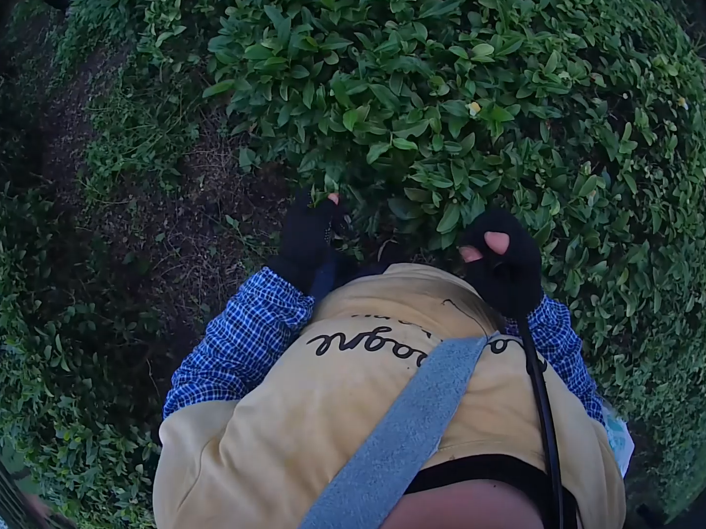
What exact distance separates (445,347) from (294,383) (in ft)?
0.410

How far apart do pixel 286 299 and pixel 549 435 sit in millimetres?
297

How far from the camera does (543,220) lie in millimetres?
363

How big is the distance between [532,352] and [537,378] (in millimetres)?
23

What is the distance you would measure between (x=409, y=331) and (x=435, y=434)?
9.3cm

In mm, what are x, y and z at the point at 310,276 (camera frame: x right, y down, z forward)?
(-54, 15, 384)

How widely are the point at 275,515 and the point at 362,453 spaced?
67mm

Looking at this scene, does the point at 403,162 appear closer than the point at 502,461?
No

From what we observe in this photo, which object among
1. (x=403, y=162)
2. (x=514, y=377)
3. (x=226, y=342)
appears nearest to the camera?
(x=514, y=377)

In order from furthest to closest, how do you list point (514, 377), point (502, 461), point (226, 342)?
point (226, 342), point (514, 377), point (502, 461)

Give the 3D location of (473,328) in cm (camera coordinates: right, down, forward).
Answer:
(12.3, 6.4, 28.8)

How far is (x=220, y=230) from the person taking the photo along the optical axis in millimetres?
1211

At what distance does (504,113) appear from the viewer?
12.35 inches

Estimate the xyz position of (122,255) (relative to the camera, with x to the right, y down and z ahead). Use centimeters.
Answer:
(-117.9, -5.1, 122.8)

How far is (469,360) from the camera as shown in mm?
212

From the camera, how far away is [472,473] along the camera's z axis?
0.145 metres

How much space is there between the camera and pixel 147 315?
3.044 feet

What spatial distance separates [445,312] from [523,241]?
10.8cm

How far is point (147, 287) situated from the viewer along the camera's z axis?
1.266 m

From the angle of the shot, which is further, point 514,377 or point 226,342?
point 226,342

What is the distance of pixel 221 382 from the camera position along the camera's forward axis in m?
0.279

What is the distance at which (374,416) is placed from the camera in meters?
0.180
